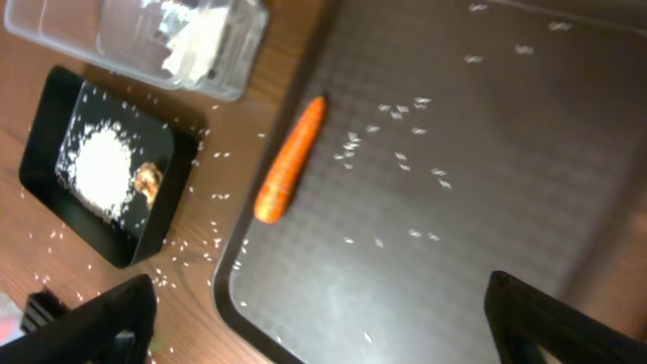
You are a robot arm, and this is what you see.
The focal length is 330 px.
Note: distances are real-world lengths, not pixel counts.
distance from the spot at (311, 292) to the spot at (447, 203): 6.2 in
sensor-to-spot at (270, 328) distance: 13.7 in
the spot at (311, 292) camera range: 13.0 in
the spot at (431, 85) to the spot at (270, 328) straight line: 11.5 in
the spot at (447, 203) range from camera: 11.2 in
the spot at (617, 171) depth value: 9.4 in
